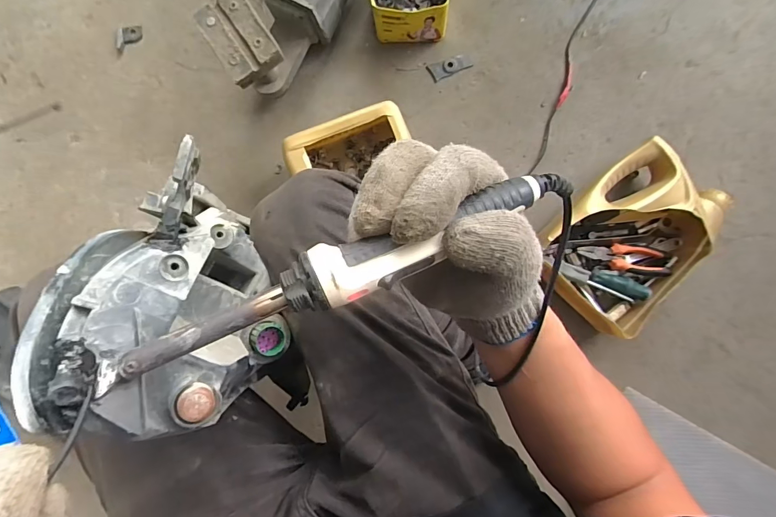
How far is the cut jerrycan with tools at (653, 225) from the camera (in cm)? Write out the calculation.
Edges: (687, 170), (567, 304)
Actual span: about 30.6 cm
Span in pixels = sqrt((687 - 567)^2 + (304 - 170)^2) = 180 px
Focal length: about 400 px
Depth = focal length * actual span / span in pixels = 400 * 30.6 / 180 = 68.0 cm
